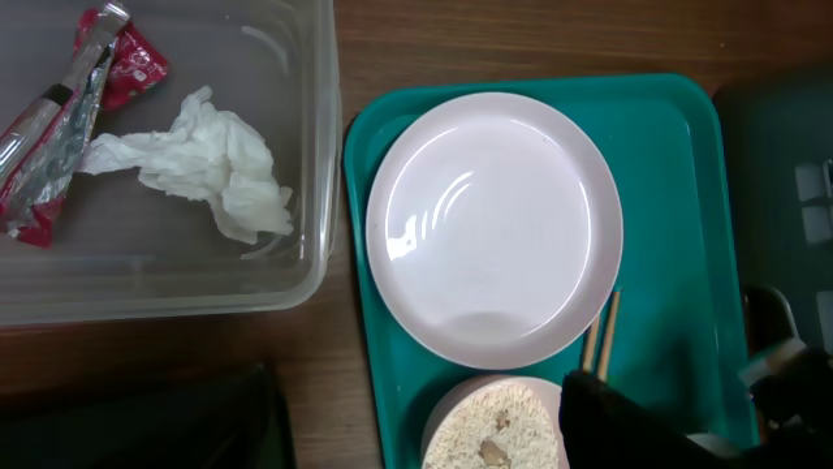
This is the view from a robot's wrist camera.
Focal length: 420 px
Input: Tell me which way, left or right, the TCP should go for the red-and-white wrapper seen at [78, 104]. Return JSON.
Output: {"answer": "left"}
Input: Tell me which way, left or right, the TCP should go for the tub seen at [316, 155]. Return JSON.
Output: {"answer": "left"}
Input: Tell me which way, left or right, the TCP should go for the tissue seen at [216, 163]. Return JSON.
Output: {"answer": "left"}
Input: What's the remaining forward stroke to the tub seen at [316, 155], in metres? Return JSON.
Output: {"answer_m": 0.107}
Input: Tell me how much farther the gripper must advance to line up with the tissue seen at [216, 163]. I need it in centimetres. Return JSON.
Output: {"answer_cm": 14.9}
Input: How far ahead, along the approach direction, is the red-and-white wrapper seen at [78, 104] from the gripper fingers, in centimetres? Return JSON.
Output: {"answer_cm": 14.8}
